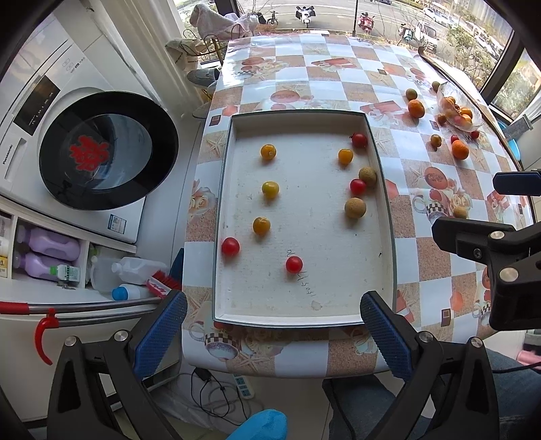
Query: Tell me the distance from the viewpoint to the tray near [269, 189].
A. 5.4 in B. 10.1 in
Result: B
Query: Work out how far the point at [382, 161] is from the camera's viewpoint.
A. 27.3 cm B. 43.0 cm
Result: A
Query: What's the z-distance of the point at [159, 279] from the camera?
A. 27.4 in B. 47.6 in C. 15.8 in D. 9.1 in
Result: A
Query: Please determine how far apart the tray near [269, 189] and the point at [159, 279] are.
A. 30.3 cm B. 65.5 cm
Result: B
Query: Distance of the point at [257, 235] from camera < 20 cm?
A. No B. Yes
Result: A
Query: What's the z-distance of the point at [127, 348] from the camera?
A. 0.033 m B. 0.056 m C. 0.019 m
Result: B
